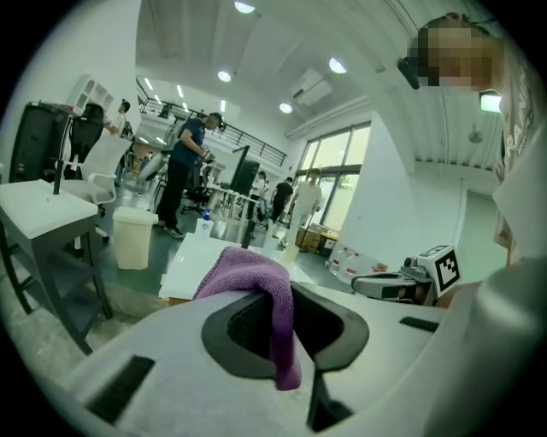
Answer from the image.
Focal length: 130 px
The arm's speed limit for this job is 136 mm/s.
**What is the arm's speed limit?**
The arm's speed limit is 136 mm/s.

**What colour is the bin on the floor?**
White or cream

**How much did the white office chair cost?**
I can't tell the chair's price from the photo.

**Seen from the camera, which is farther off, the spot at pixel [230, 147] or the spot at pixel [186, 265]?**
the spot at pixel [230, 147]

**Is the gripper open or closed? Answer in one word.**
Closed

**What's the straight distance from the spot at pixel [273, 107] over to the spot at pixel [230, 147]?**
approx. 2.90 m

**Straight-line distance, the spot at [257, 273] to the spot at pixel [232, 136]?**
approx. 6.89 m

